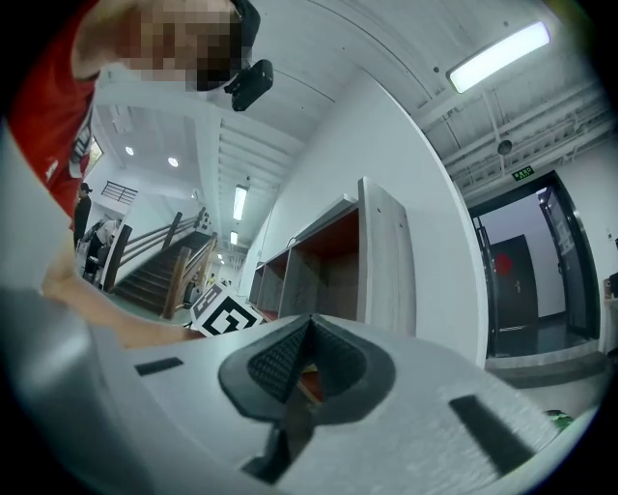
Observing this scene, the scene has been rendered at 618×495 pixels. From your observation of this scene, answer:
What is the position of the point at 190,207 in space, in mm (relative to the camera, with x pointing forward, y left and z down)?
(3800, 3793, -1171)

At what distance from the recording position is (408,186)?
0.883 ft

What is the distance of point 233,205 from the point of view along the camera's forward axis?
314.1cm

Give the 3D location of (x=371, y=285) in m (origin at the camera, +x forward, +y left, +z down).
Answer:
(0.148, -0.066, 0.045)

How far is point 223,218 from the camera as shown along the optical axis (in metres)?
3.76

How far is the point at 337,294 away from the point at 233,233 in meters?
4.54

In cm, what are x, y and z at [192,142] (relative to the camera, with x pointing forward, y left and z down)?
(184.3, 207.9, -179.9)

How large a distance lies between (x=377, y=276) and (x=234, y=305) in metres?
0.19

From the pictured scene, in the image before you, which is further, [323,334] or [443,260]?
[443,260]

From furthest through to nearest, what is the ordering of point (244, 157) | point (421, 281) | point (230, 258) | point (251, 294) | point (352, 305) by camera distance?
1. point (230, 258)
2. point (244, 157)
3. point (251, 294)
4. point (352, 305)
5. point (421, 281)

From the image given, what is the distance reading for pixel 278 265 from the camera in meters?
0.60

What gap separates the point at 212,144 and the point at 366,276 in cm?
235.8

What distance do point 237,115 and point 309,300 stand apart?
1.96m

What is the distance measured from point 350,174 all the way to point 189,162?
3462mm

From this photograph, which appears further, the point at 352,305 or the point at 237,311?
the point at 352,305

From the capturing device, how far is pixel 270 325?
0.289 feet

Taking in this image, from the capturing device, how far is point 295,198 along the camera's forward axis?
3.698ft

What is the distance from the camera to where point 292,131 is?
1.42m

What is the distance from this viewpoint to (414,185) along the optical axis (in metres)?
0.26

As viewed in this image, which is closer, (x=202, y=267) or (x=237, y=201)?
(x=237, y=201)

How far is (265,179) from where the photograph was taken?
93.49 inches

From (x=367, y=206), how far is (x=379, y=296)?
115 mm

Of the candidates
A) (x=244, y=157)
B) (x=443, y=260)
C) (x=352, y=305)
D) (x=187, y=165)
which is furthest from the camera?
(x=187, y=165)
